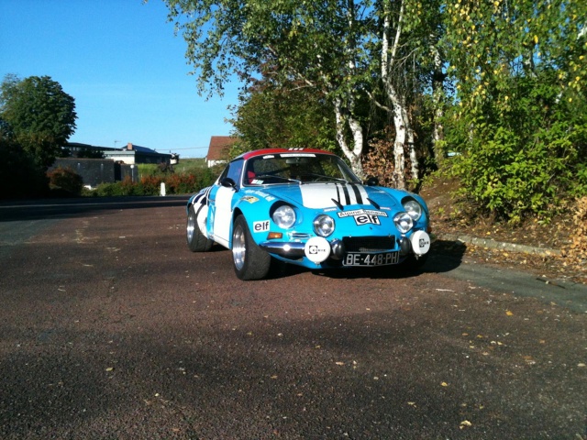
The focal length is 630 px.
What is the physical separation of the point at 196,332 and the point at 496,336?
232 centimetres

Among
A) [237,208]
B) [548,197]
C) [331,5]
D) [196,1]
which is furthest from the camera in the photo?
[196,1]

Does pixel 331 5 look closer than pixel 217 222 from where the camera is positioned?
No

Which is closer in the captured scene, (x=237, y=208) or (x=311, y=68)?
(x=237, y=208)

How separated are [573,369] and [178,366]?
8.39ft

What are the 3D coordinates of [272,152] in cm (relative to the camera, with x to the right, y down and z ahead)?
(-28, -91, 850)

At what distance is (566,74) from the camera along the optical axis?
876 cm

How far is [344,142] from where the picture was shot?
1706 centimetres

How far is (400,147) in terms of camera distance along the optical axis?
1552cm

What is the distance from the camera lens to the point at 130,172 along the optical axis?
250 feet

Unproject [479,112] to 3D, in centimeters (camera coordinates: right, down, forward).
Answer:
(286, -166, 973)

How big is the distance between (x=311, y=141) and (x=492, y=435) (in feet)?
56.4

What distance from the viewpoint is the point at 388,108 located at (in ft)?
54.4

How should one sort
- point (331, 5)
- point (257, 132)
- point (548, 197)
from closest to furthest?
point (548, 197) < point (331, 5) < point (257, 132)

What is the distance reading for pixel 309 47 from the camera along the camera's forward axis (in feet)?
49.1

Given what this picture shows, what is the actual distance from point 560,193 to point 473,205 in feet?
4.78

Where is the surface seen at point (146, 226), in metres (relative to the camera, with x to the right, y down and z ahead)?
(-3.35, 0.16, 14.41)

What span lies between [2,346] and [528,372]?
3.69m

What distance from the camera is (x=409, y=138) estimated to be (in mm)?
16594

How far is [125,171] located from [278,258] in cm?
7515

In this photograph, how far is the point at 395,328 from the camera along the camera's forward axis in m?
5.06

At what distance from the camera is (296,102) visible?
20.6 m

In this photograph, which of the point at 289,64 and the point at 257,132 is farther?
the point at 257,132
